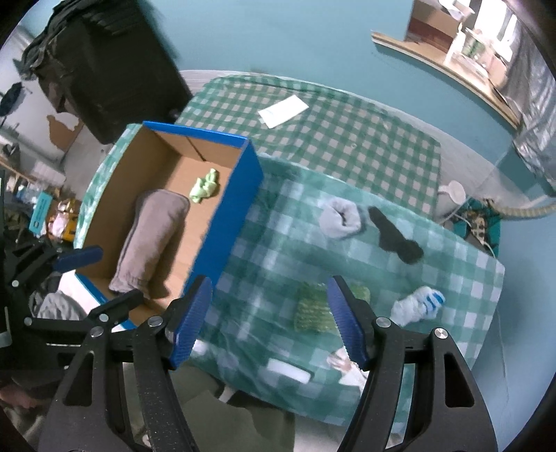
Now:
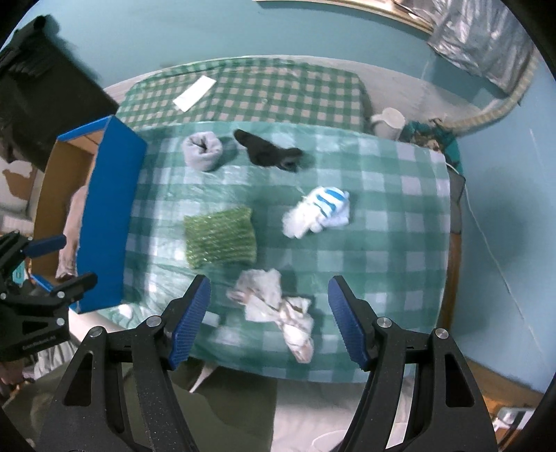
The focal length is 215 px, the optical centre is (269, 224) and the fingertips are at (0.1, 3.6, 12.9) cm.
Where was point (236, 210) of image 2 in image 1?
[356, 288]
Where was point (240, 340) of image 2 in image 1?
[319, 394]
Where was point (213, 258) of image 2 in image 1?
[324, 327]
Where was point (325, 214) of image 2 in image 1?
[427, 312]
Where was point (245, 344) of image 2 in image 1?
[322, 398]
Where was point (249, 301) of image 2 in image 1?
[350, 370]
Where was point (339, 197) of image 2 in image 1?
[440, 300]
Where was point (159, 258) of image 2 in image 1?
[260, 310]
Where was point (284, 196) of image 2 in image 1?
[395, 283]
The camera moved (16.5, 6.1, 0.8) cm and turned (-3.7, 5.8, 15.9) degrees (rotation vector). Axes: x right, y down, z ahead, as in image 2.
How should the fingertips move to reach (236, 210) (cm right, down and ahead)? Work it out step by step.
Same point in image 1: (356, 288)
Lens distortion: too large to triangulate
Estimated depth ≈ 30.1 cm
Right of the camera = (x − centre x) × depth ÷ focal length = (236 − 269) × 30.1 ÷ 215 = -4.6 cm
Down from the camera = (y − centre y) × depth ÷ focal length = (210 − 224) × 30.1 ÷ 215 = -2.0 cm
Offset = (right, down, depth) − fingertips = (-4.6, -2.0, 30.1) − (0.1, 3.6, 12.9) = (-4.7, -5.6, 17.2) cm
If I closed now, would that point be between the fingertips? no
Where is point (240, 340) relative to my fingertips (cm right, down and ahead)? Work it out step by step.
Same point in image 1: (319, 394)
Lens distortion: too large to triangulate
Estimated depth ≈ 27.7 cm
Right of the camera ≈ -4.2 cm
Down from the camera ≈ 16.8 cm
Offset = (right, down, depth) − fingertips = (-4.2, 16.8, 27.7) − (0.1, 3.6, 12.9) = (-4.3, 13.2, 14.8) cm
If I closed now, would that point be between the fingertips? no
